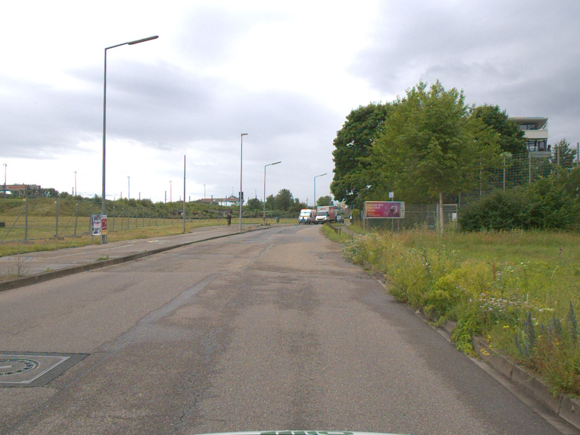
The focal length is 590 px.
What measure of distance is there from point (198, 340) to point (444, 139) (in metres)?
23.3

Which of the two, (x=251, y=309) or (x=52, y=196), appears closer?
(x=251, y=309)

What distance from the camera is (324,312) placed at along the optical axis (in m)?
9.08

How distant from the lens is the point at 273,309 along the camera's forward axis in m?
9.17

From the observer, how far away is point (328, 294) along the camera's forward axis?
36.5ft

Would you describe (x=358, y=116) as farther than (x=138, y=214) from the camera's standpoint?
Yes

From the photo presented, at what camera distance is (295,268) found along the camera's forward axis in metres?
15.8

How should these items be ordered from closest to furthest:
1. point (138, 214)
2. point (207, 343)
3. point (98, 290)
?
1. point (207, 343)
2. point (98, 290)
3. point (138, 214)

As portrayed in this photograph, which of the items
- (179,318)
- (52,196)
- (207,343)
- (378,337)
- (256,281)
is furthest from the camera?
(52,196)

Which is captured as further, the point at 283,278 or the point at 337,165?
the point at 337,165

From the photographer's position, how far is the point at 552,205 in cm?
3100

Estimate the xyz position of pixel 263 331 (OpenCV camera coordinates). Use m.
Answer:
(-0.34, 1.38, 7.43)

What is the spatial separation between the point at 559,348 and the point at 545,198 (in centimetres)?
2596

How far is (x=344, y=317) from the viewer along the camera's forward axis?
28.6ft

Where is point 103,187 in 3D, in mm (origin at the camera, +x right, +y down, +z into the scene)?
(-8322, -1259, 25873)

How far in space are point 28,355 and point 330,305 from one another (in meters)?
5.12

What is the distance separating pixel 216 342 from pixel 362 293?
5014 millimetres

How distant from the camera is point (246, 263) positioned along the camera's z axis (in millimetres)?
17457

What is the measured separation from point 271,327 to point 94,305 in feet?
10.3

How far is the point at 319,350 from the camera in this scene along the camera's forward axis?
655 cm

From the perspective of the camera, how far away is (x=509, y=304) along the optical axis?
6735mm

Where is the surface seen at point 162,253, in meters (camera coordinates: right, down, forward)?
(-4.70, 1.27, 21.48)

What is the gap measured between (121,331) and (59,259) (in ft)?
34.1
